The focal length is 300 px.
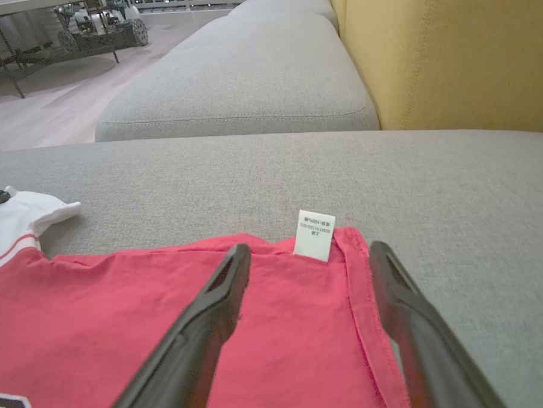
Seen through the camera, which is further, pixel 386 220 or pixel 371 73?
pixel 371 73

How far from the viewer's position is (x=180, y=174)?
328 millimetres

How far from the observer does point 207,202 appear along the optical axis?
0.924ft

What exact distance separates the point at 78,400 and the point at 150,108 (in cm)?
53.6

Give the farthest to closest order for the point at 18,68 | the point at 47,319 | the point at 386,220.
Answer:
1. the point at 18,68
2. the point at 386,220
3. the point at 47,319

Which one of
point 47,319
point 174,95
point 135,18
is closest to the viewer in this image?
point 47,319

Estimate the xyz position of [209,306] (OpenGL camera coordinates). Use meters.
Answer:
(-0.016, -0.027, -0.078)

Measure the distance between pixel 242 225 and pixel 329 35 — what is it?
0.96m

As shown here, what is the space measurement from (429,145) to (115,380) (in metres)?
0.37

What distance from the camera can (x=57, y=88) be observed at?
199.1 centimetres

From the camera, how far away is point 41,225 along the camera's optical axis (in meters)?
0.26

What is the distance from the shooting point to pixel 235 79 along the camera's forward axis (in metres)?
0.64

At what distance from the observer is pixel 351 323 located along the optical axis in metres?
0.17

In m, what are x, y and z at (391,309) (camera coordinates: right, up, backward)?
(0.033, -0.029, -0.077)

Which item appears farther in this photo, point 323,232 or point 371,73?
point 371,73

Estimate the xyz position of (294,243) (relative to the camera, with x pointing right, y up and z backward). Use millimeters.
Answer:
(17, -29, -217)

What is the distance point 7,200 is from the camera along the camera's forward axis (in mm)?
274

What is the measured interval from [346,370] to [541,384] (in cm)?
11.0

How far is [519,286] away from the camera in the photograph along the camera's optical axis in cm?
18.3

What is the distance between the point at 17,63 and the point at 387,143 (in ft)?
10.82

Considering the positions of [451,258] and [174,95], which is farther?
[174,95]

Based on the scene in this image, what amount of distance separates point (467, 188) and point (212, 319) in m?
0.29

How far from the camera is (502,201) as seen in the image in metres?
0.25
